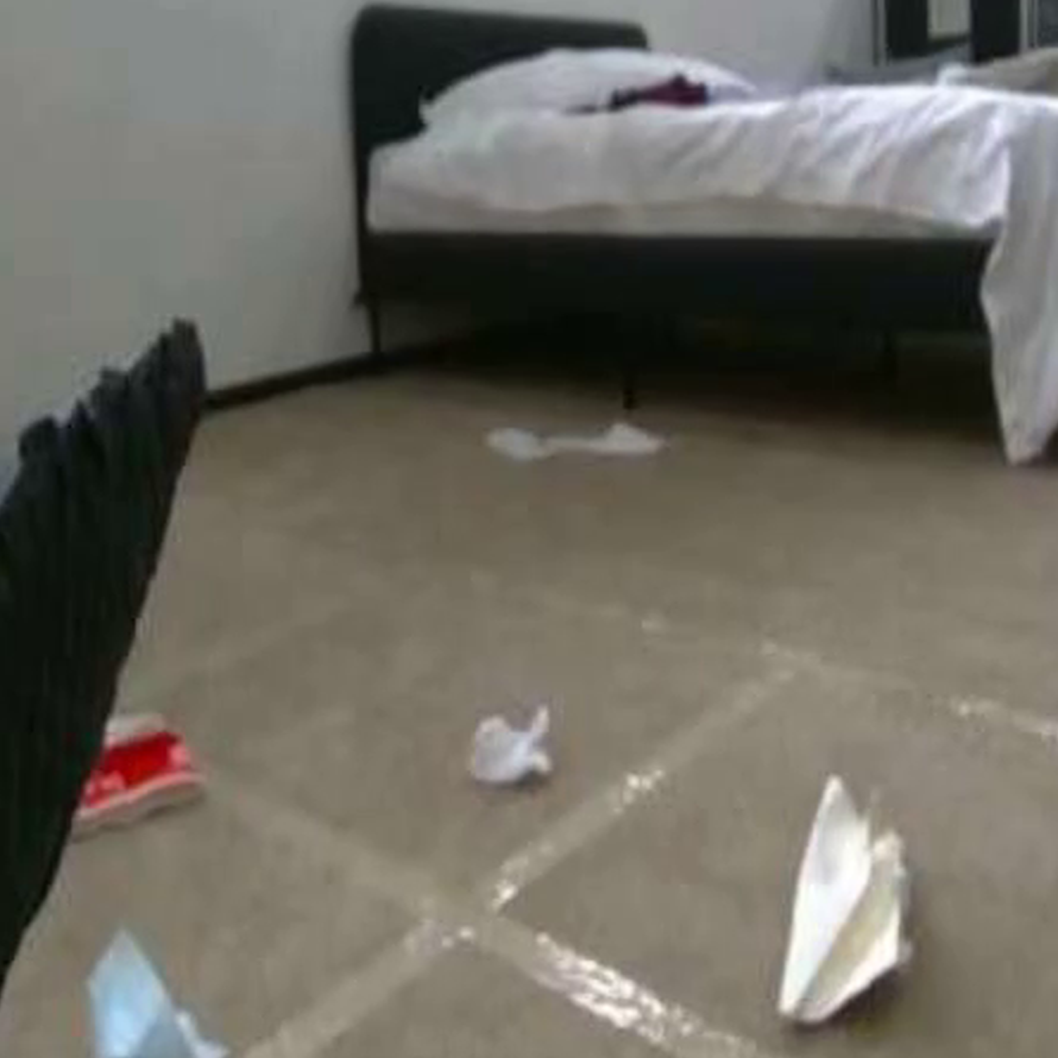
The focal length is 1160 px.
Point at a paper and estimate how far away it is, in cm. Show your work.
Location: (845, 933)
Opposite edges: (792, 897), (907, 917)
Apparent size = √((907 − 792)² + (917 − 897)²) = 117 px
Physical size ≈ 9.3 cm
Distance = focal length × physical size / apparent size = 1160 × 9.3 / 117 = 92.2 cm
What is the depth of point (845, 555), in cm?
182.6
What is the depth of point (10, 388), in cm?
268.6
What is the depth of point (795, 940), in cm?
91.8
